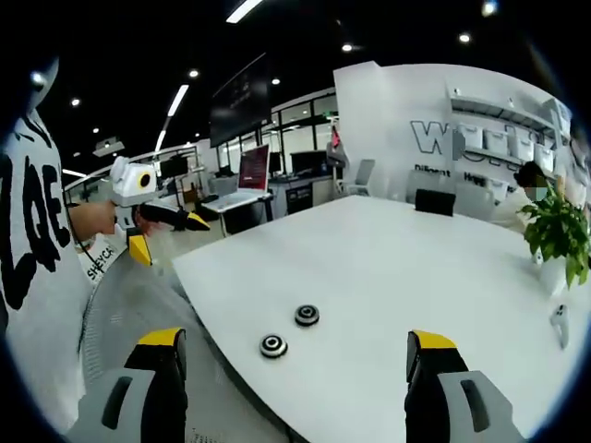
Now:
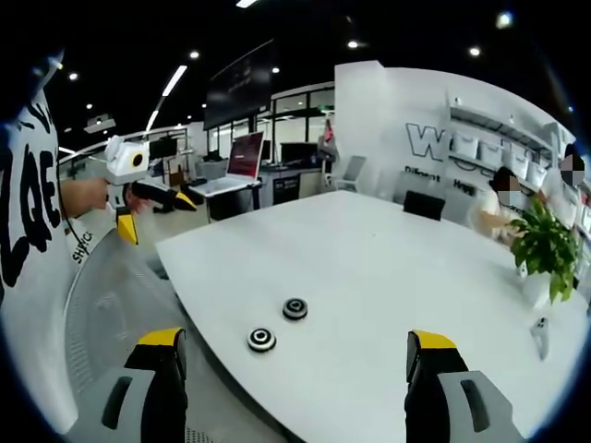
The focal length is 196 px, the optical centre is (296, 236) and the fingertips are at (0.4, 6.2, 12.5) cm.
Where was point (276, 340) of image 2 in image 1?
[287, 346]
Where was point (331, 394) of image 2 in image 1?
[340, 398]
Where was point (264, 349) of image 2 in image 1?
[276, 355]
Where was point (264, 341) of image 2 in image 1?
[275, 347]
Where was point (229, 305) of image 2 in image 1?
[243, 315]
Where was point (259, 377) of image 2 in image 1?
[270, 382]
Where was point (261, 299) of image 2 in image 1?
[274, 308]
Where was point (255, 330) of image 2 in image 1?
[266, 338]
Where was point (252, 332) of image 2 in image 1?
[264, 339]
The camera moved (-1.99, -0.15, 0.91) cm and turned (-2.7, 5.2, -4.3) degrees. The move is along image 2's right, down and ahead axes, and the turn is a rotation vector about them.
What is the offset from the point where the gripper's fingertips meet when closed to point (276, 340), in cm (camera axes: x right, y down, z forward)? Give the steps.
Same point in image 1: (287, 346)
Lens distortion: significant, but it mostly cancels in the depth
With the camera's turn undone = (287, 346) rotated by (2.7, -5.2, 4.3) degrees = (262, 334)
Shift in x = 262 - 276 = -14 px
Pixels from centre = 262 - 296 = -34 px
Depth = (focal length · move right - pixels from centre · move ahead) / shift = (196 · (-1.99) - (-34) · 0.91) / (-14) = (-390.04 - (-30.94)) / (-14) = -359.1 / (-14) = 25.7 cm
Right of the camera ≈ -3.0 cm
Down from the camera ≈ 15.4 cm
Offset = (right, down, depth) - fingertips = (-3.0, 15.4, 25.7) - (0.4, 6.2, 12.5) = (-3.4, 9.2, 13.2) cm
Between the fingers? no
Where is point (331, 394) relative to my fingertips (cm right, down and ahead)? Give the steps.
Same point in image 1: (340, 398)
Lens distortion: significant, but it mostly cancels in the depth
With the camera's turn undone = (340, 398) rotated by (2.7, -5.2, 4.3) degrees = (309, 383)
Shift in x = 309 - 331 = -22 px
Pixels from centre = 309 - 296 = 13 px
Depth = (focal length · move right - pixels from centre · move ahead) / shift = (196 · (-1.99) - 13 · 0.91) / (-22) = (-390.04 - 11.83) / (-22) = -401.87 / (-22) = 18.3 cm
Right of the camera ≈ 4.3 cm
Down from the camera ≈ 19.9 cm
Offset = (right, down, depth) - fingertips = (4.3, 19.9, 18.3) - (0.4, 6.2, 12.5) = (3.9, 13.7, 5.8) cm
Between the fingers? no
